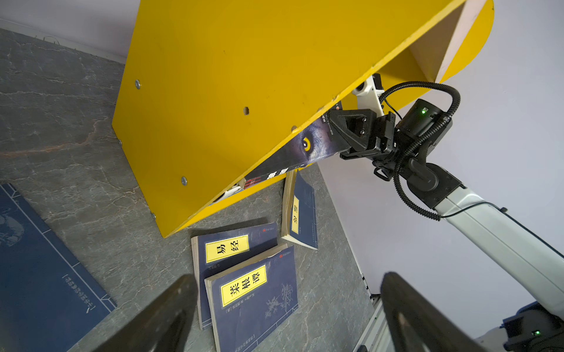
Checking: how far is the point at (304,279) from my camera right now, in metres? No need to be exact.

0.49 metres

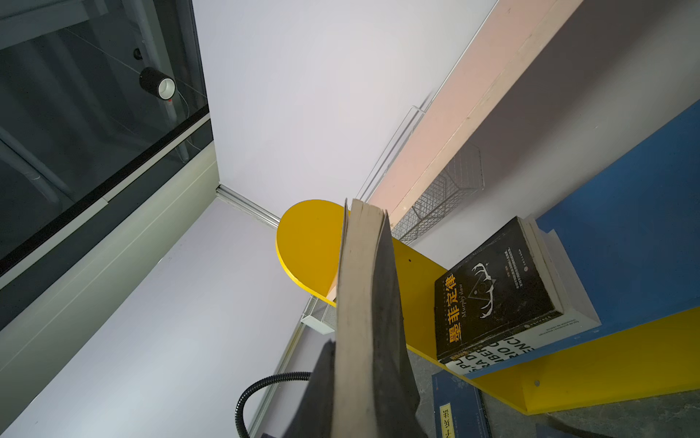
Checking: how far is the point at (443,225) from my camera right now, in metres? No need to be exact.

0.74 metres

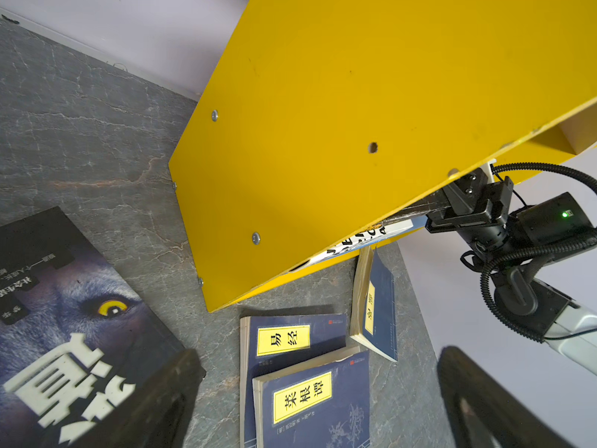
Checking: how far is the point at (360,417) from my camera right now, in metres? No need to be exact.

0.37 metres

